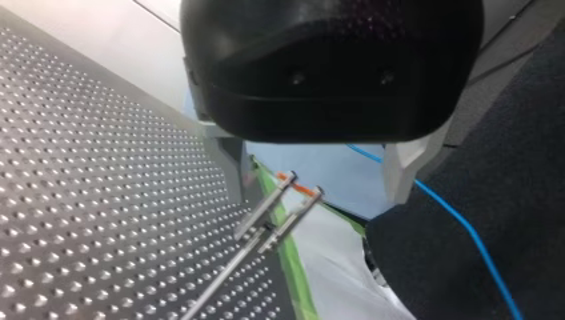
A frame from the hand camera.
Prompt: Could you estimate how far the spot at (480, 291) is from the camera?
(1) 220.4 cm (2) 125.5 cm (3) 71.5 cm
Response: 3

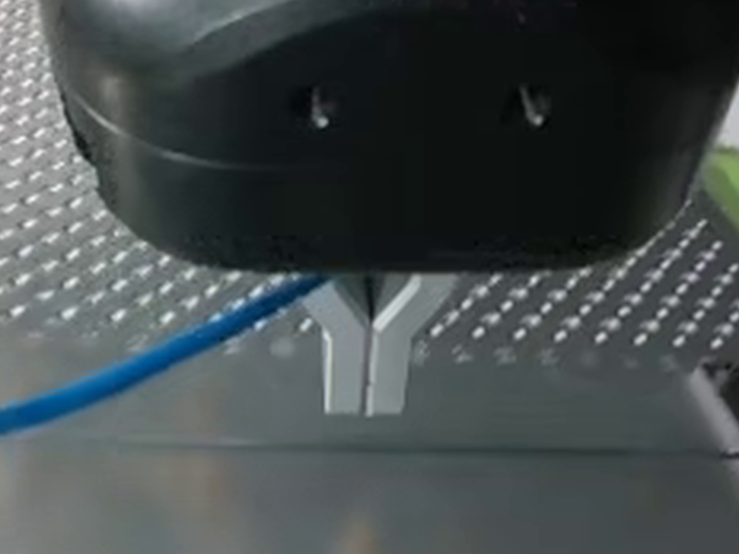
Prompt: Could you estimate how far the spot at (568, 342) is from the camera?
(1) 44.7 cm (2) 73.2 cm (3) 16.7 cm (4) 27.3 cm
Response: 1

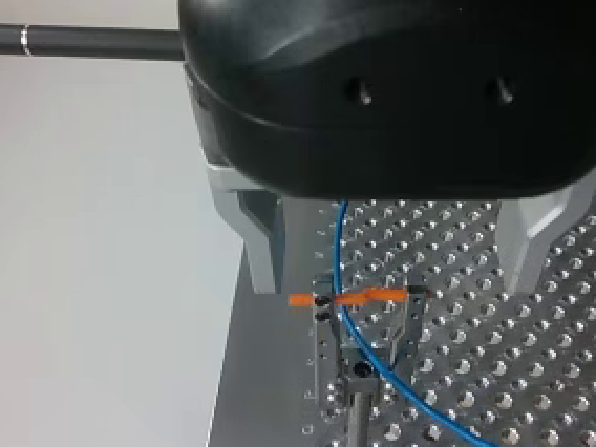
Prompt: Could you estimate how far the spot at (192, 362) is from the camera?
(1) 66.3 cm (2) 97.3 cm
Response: 2

